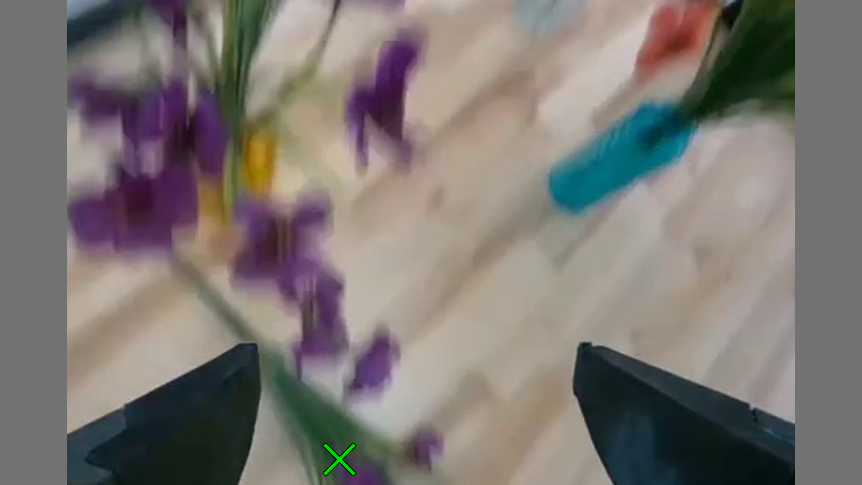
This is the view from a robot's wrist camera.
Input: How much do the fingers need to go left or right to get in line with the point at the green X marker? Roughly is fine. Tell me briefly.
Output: From here, 38 millimetres to the left.
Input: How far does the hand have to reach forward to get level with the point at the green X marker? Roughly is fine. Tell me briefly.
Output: Still 213 millimetres.
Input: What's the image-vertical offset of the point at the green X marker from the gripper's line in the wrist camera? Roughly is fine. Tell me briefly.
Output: Estimate: 202 millimetres down.
